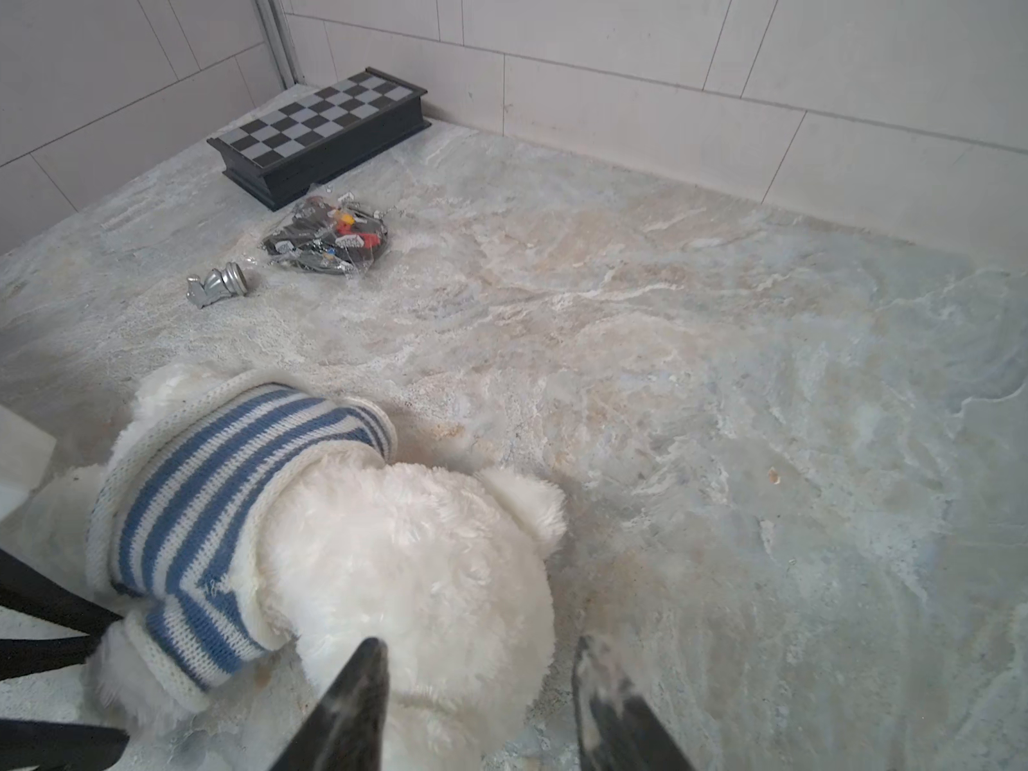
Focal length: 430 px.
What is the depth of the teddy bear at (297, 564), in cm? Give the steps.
Real span ≈ 20.7 cm
Edge pixels: (88, 531), (552, 605)
Span in the image = √((552 - 88)² + (605 - 531)²) = 470 px
Depth = focal length × real span / span in the image = 430 × 20.7 / 470 = 18.9 cm
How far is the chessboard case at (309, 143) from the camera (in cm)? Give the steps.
Real span ≈ 26.2 cm
Edge pixels: (230, 179), (425, 93)
Span in the image = √((425 - 230)² + (179 - 93)²) = 213 px
Depth = focal length × real span / span in the image = 430 × 26.2 / 213 = 52.9 cm
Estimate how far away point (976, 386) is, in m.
0.322
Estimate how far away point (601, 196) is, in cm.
47.5
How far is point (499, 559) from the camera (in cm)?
18.0
